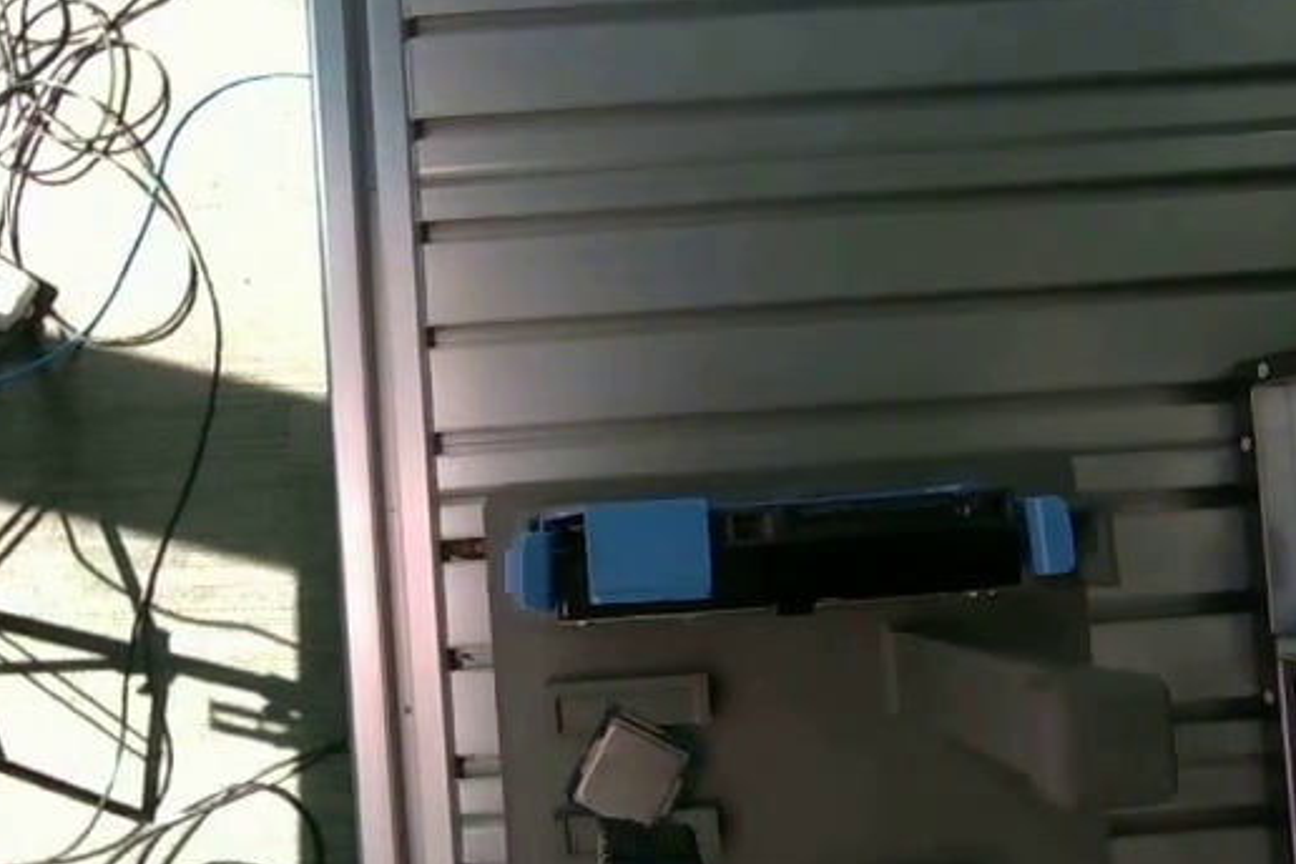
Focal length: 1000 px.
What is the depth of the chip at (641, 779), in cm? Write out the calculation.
Actual size ≈ 3.6 cm
Edges: (585, 751), (677, 797)
Size in the image = √((677 − 585)² + (797 − 751)²) = 103 px
Depth = focal length × actual size / size in the image = 1000 × 3.6 / 103 = 35.0 cm
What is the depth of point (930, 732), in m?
0.360
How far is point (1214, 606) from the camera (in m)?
0.369
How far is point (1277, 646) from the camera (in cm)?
35.6
